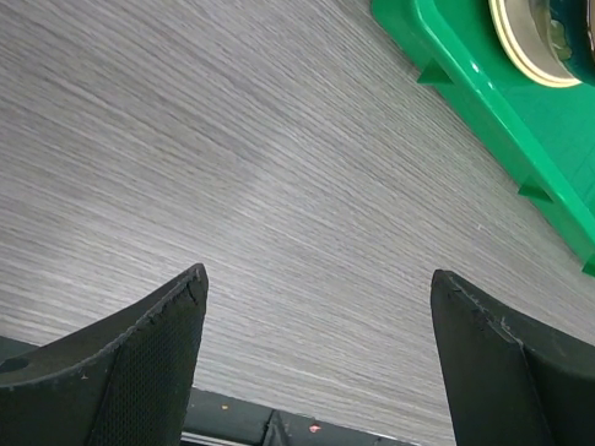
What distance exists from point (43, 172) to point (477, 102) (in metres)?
0.21

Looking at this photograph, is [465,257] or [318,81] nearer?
[318,81]

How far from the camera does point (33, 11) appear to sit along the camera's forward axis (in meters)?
0.20

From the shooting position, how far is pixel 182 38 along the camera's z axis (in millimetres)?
227

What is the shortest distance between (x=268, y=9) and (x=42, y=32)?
0.10 meters

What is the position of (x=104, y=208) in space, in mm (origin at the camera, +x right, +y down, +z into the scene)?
(-91, -7, 237)

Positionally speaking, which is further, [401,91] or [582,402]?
[401,91]

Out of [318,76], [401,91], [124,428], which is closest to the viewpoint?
[124,428]

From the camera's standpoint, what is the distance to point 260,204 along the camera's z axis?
0.880ft

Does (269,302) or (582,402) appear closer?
(582,402)

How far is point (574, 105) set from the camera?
1.132ft

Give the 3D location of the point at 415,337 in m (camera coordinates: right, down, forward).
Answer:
(0.087, 0.084, 0.348)

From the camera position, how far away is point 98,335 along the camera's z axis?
0.314ft

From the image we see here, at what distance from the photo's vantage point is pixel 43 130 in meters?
0.22

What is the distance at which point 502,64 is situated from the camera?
0.996ft

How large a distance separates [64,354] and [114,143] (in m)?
0.16

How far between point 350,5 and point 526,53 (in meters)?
0.11

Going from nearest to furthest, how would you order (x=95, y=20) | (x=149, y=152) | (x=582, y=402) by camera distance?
(x=582, y=402), (x=95, y=20), (x=149, y=152)

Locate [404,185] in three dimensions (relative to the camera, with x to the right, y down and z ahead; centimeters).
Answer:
(6.8, -2.4, 30.4)

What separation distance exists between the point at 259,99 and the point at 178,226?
3.05 inches

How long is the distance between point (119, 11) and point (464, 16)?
0.19m

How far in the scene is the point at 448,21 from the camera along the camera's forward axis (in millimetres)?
276

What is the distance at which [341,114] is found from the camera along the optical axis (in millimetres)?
272
